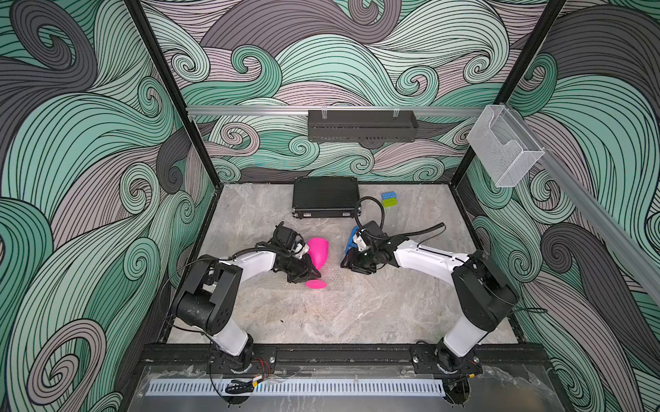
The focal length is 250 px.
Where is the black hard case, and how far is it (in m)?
(330, 192), 1.203 m
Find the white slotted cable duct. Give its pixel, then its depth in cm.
(261, 387), 71.1 cm
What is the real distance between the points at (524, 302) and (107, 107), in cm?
139.1
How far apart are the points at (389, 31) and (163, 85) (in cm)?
78.9
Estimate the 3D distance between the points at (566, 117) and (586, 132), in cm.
7.6
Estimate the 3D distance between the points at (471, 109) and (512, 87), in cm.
13.6
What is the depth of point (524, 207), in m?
0.854
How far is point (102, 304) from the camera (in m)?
0.638
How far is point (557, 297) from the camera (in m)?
0.734
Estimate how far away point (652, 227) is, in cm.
52.0
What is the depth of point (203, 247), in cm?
101.2
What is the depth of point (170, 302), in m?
0.909
